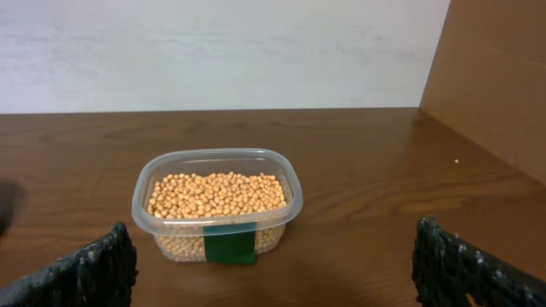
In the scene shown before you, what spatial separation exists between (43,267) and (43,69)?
400mm

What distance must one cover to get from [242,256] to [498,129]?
51.9 centimetres

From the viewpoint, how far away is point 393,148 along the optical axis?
50.7 centimetres

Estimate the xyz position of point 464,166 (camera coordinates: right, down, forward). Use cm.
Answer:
(31.6, 2.1, 46.6)

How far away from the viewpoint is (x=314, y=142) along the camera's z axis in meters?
0.51

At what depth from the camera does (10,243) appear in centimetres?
28.8

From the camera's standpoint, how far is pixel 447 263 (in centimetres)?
8.1

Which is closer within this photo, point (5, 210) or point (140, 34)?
point (5, 210)

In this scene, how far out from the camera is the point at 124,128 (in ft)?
1.69

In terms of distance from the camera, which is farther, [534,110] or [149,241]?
[534,110]

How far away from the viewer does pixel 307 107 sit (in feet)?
2.11

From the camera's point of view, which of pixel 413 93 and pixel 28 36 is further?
pixel 413 93

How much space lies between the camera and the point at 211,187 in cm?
28.9

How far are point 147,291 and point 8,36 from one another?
1.668 ft

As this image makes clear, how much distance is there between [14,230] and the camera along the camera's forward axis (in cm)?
30.3

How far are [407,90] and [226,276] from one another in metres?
0.61

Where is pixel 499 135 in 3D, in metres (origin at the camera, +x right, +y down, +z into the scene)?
(0.409, -0.033, 0.510)
